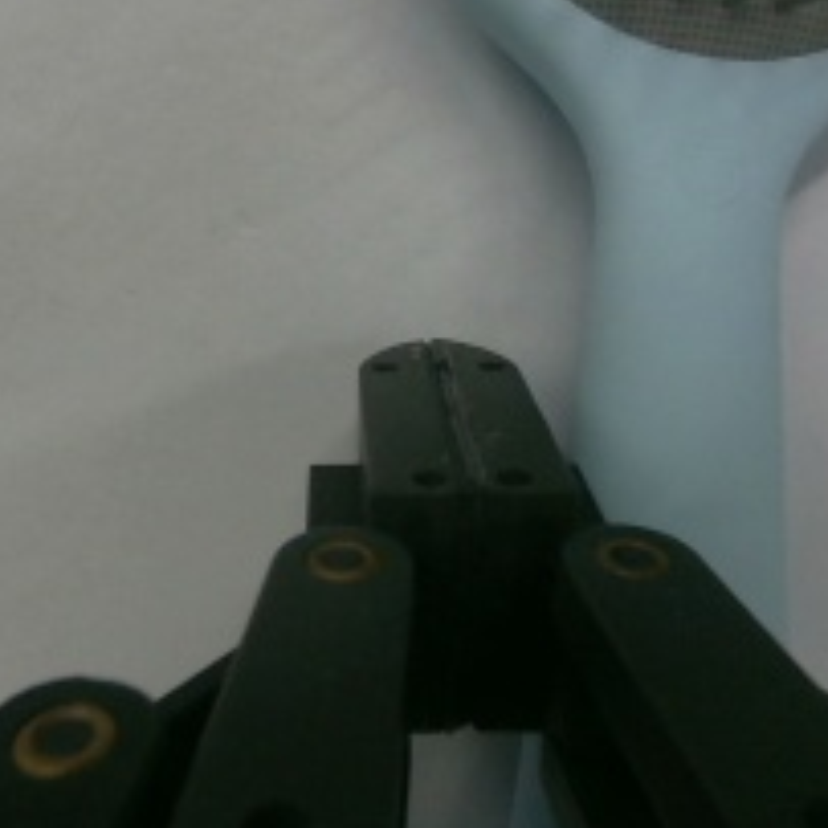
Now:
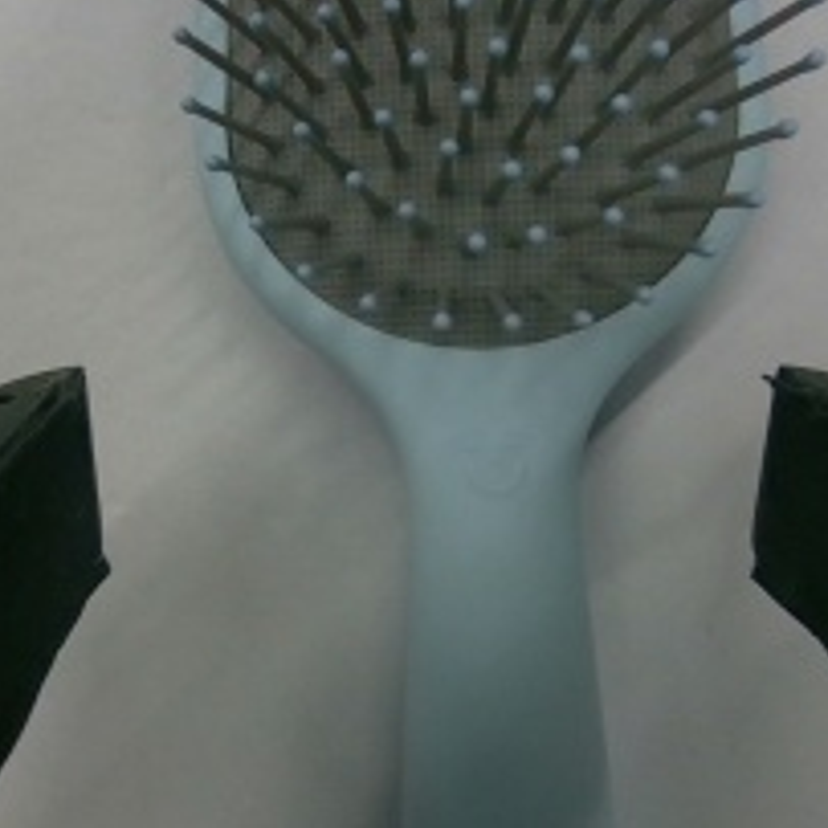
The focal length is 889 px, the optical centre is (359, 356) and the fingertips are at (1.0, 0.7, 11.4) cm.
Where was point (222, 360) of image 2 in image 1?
[388, 95]
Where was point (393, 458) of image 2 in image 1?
[586, 189]
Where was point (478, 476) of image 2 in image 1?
[696, 185]
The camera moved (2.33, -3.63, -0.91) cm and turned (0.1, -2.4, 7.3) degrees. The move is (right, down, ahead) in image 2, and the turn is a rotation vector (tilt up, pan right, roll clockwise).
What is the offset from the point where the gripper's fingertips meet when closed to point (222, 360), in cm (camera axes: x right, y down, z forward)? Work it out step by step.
Same point in image 1: (388, 95)
Lens distortion: small
Corrected for the turn = (388, 95) rotated by (-0.1, 2.4, -7.3) degrees = (392, 92)
Shift in y = 92 - 360 = -268 px
Pixels from centre = 92 - 356 = -264 px
Depth = (focal length · move down - pixels from centre · move ahead) / shift = (889 · (-3.63) - (-264) · (-0.91)) / (-268) = (-3227.07 - 240.24) / (-268) = -3467.31 / (-268) = 12.9 cm
Right of the camera = (x - centre x) · depth / focal length = (222 - 359) · 12.9 / 889 = -2.0 cm
Down from the camera = (y - centre y) · depth / focal length = (360 - 356) · 12.9 / 889 = 0.1 cm
From the fingertips = (right, down, depth) - fingertips = (-2.0, 0.1, 12.9) - (1.0, 0.7, 11.4) = (-3.0, -0.6, 1.5) cm
Between the fingers? no
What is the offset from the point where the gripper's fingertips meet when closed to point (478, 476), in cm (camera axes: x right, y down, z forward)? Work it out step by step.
Same point in image 1: (696, 185)
Lens distortion: small
Corrected for the turn = (696, 185) rotated by (-0.1, 2.4, -7.3) degrees = (714, 139)
Shift in y = 139 - 476 = -337 px
Pixels from centre = 139 - 356 = -217 px
Depth = (focal length · move down - pixels from centre · move ahead) / shift = (889 · (-3.63) - (-217) · (-0.91)) / (-337) = (-3227.07 - 197.47) / (-337) = -3424.54 / (-337) = 10.2 cm
Right of the camera = (x - centre x) · depth / focal length = (478 - 359) · 10.2 / 889 = 1.4 cm
Down from the camera = (y - centre y) · depth / focal length = (476 - 356) · 10.2 / 889 = 1.4 cm
From the fingertips = (right, down, depth) - fingertips = (1.4, 1.4, 10.2) - (1.0, 0.7, 11.4) = (0.4, 0.7, -1.2) cm
Between the fingers? yes
